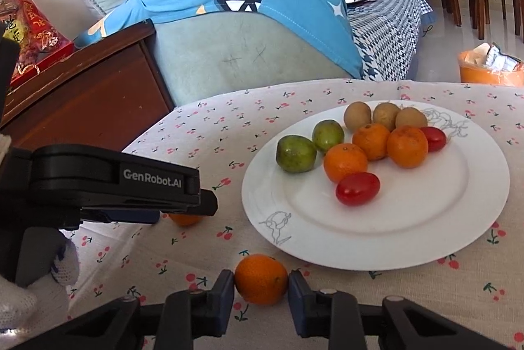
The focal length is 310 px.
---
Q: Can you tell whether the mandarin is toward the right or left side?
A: right
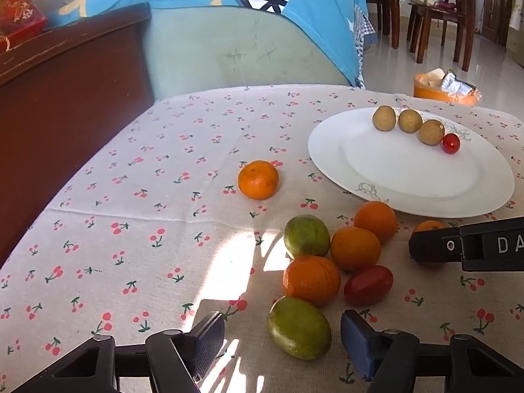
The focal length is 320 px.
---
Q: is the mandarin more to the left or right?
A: right
